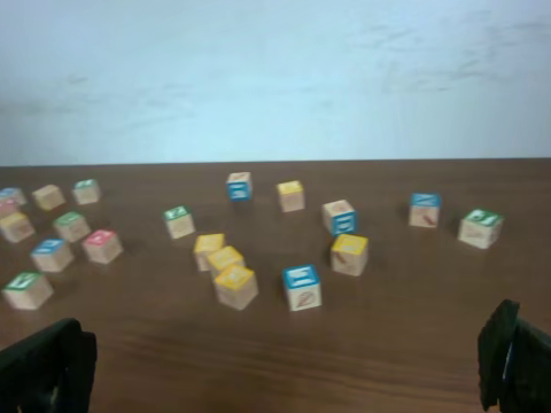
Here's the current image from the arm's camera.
Measured sideways from the fingers, the position of the block at (300, 275) is 0.031 m right.
Straight-line range from the fingertips to the cube at (481, 225): 0.399 m.
The block at (300, 275) is at a depth of 0.372 m.
